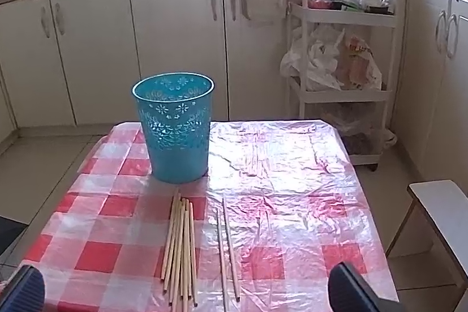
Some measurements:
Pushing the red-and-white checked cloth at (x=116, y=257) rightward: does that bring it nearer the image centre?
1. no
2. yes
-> 2.
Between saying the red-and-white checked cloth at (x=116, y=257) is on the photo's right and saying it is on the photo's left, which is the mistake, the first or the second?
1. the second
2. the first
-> 2.
